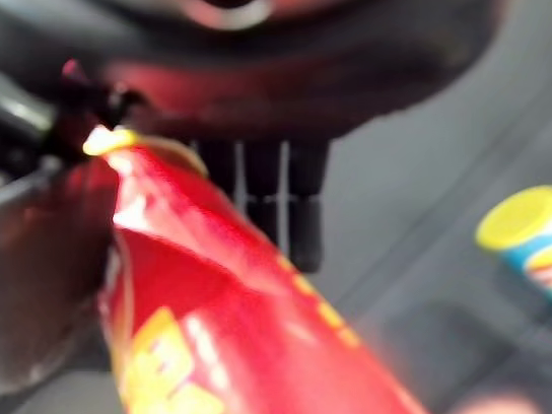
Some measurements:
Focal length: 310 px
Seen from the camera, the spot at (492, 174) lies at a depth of 15.3 inches.
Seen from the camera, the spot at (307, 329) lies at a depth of 2.5 inches.
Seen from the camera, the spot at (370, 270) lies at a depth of 16.6 inches.
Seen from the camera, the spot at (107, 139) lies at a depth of 3.3 inches.
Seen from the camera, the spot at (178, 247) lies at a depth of 2.8 inches.
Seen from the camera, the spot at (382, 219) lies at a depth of 16.4 inches.
